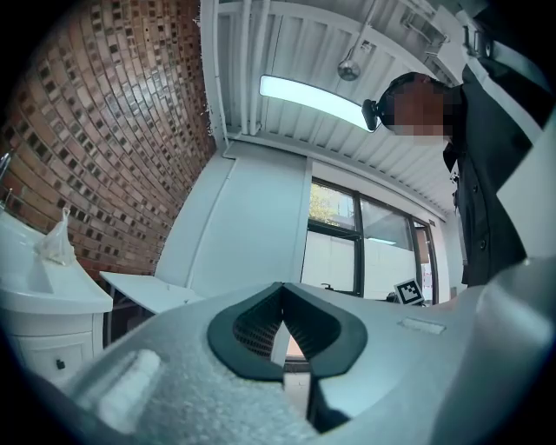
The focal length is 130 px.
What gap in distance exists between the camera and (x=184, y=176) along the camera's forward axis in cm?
115.6

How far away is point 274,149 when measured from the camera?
1838mm

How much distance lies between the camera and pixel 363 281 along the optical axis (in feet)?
4.83

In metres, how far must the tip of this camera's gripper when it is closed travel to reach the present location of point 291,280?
1.13

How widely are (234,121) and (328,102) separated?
1.43 metres

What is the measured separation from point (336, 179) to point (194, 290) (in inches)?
93.59

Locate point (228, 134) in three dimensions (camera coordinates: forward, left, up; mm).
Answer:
(1482, 664, 1082)

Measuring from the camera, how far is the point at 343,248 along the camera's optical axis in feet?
5.68

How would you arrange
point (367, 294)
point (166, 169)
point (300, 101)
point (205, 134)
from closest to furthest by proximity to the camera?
1. point (166, 169)
2. point (300, 101)
3. point (205, 134)
4. point (367, 294)

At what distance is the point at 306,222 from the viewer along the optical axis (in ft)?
4.55

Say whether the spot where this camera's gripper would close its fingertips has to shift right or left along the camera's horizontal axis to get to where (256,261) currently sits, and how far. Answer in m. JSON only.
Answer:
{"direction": "left", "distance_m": 0.222}

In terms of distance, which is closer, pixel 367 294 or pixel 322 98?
pixel 322 98

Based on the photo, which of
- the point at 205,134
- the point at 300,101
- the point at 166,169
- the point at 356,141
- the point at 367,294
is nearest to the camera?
the point at 166,169

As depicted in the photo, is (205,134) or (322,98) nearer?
(322,98)

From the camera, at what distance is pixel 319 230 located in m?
1.73

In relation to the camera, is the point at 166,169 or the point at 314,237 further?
the point at 314,237

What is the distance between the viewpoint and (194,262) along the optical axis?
3.391 feet

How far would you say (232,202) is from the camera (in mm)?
1372

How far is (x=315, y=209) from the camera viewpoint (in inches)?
74.72

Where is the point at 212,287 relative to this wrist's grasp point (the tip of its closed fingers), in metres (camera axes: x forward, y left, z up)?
(0.893, 0.603, -0.566)

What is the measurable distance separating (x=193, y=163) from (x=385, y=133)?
2.54 m

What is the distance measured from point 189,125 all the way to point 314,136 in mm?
1596

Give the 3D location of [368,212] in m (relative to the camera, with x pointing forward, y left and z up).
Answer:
(2.091, -1.594, 0.084)

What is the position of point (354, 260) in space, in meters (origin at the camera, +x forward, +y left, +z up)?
(1.678, -1.058, -0.617)

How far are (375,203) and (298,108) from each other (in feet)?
7.05

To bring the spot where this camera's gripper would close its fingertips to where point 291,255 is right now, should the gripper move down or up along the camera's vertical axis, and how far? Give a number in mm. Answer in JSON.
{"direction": "down", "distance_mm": 317}

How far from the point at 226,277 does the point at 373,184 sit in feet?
8.14
